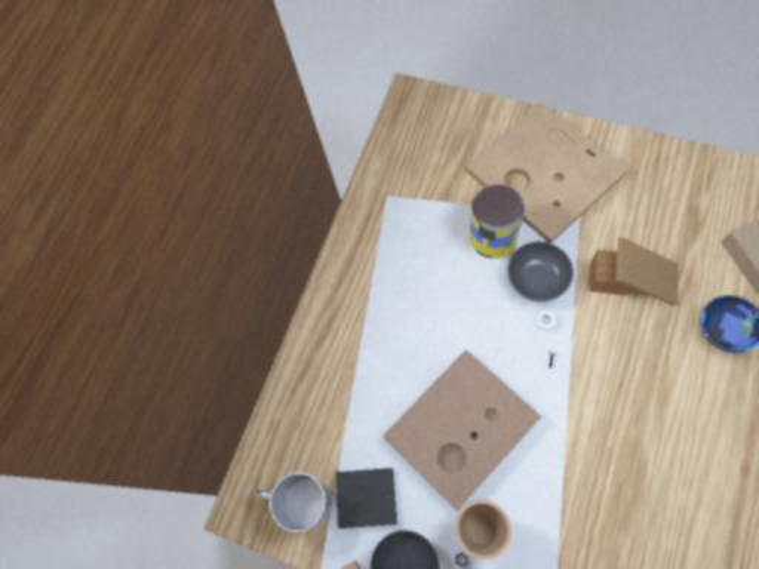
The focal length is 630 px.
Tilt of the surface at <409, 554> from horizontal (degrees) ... 0 degrees
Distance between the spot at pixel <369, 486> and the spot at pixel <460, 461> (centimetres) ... 13 cm
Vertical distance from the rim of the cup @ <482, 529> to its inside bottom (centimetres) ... 6 cm
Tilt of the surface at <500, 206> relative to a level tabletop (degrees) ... 0 degrees
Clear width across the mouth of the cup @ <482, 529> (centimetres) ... 6 cm
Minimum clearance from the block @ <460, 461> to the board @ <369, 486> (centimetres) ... 2 cm
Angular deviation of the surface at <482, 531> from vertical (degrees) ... 90 degrees
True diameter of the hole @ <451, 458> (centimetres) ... 4 cm
